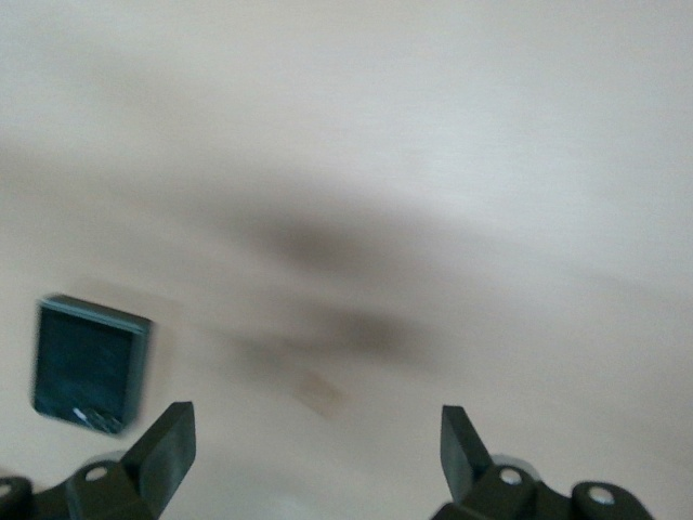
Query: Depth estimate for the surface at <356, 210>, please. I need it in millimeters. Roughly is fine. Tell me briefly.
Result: It's roughly 253mm from the lens.
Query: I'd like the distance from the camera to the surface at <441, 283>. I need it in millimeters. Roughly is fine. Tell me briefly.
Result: Roughly 255mm from the viewpoint.
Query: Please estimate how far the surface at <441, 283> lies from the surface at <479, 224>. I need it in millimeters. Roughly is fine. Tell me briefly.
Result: Straight line: 41mm.
